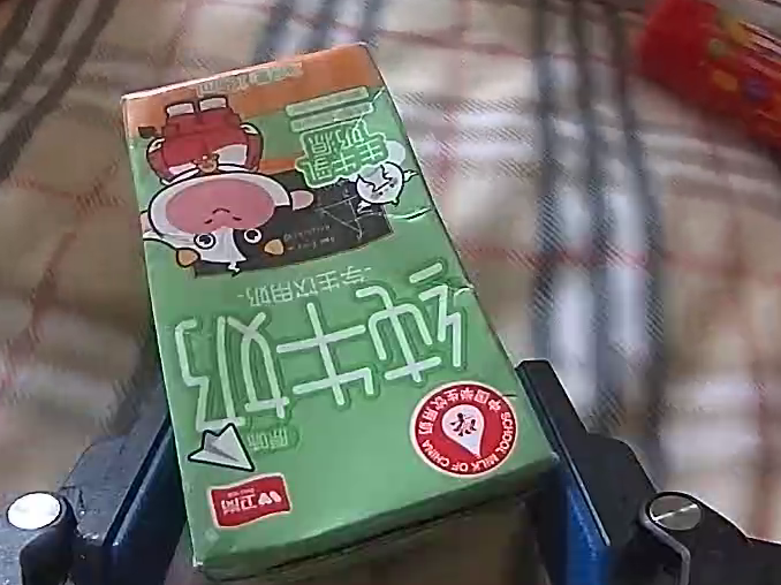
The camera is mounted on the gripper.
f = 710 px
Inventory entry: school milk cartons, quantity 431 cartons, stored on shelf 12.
How far does the green milk carton at (296,293) lie from the point of view of this shot (cm)? -> 9.9 cm
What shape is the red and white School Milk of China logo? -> Round, like a circle
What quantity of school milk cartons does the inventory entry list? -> The entry lists 431 cartons.
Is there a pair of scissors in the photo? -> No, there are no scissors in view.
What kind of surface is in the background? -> A plaid cloth
